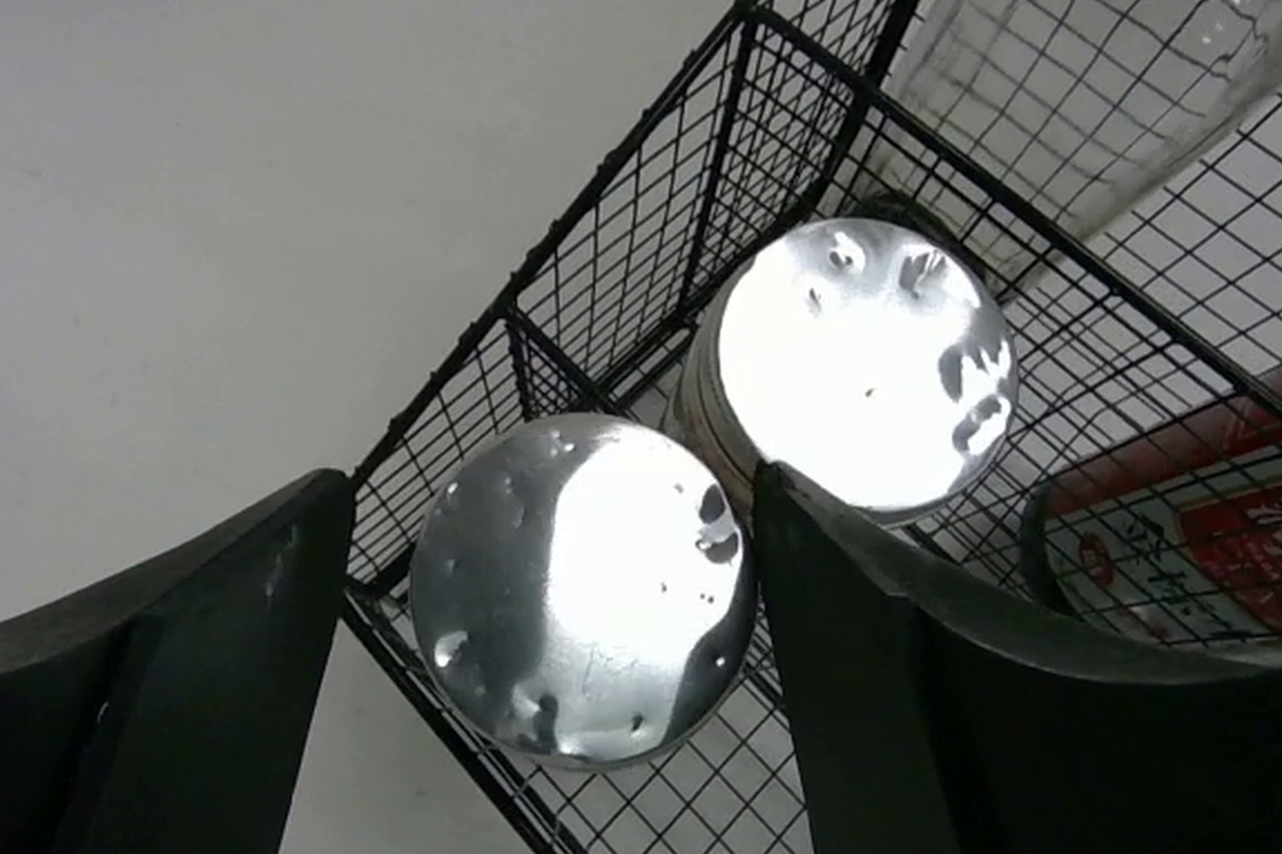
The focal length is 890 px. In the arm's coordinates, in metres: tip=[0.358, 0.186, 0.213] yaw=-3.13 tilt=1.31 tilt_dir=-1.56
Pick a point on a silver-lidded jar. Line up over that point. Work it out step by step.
Silver-lidded jar: at (585, 576)
Where the gripper would land: (551, 483)
Gap right in the image ≈ 0.006 m
Gap up in the image ≈ -0.016 m
Image right, in the arm's axes = (cos(yaw), sin(yaw)) = (cos(-3.13), sin(-3.13)) = (-1.000, -0.012)
Image up, in the arm's axes = (-sin(yaw), cos(yaw)) = (0.012, -1.000)
Move = gap right × image right + gap up × image up = 0.006 × (-1.000, -0.012) + (-0.016) × (0.012, -1.000) = (-0.006, 0.016) m
Goal = tip + move = (0.358, 0.186) + (-0.006, 0.016) = (0.352, 0.202) m
Length of the move = √((-0.006)² + 0.016²) = 0.017 m
Already lined up (within 0.02 m)? 0.017 < 0.02, so yes
